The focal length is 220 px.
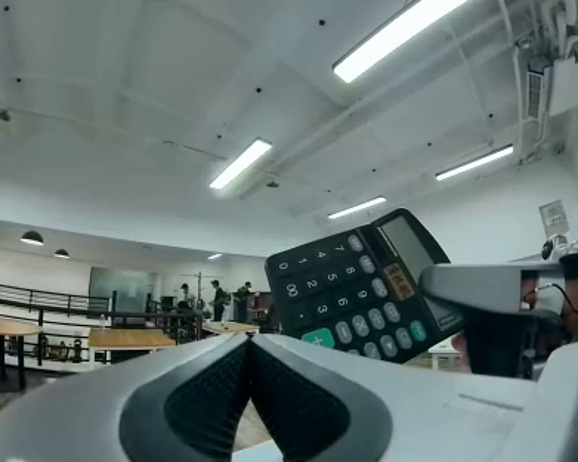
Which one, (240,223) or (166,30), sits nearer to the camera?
(166,30)

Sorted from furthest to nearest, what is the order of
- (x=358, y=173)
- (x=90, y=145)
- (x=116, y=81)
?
(x=358, y=173) → (x=90, y=145) → (x=116, y=81)

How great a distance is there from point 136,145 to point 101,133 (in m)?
0.591

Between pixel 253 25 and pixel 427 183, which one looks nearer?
pixel 253 25

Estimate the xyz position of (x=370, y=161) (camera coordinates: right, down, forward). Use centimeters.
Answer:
(142.4, -118.4, 374.5)

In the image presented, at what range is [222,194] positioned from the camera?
4.375 meters

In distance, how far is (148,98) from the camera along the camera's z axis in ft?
7.107

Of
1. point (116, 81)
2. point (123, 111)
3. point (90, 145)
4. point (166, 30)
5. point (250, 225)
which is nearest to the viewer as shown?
point (166, 30)

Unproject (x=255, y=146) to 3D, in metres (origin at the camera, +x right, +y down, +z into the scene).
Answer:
(-0.328, -0.855, 2.147)

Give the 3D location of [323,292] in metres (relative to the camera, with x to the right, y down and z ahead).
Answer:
(0.028, 0.051, 0.181)

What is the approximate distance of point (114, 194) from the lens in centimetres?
292.6

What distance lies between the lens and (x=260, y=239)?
4.807 m

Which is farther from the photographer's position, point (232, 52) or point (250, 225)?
point (250, 225)

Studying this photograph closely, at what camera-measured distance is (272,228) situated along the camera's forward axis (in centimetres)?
509.3

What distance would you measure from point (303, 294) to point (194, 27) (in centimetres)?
258.2

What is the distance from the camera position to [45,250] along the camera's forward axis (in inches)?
154.54

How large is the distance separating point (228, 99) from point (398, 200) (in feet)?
13.730

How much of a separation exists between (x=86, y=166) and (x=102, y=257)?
322.2cm

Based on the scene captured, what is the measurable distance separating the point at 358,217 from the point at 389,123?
2.993 meters

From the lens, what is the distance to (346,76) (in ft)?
4.740

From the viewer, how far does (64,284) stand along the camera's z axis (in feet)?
13.820

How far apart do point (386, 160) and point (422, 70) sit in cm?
172.4

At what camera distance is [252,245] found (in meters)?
4.616
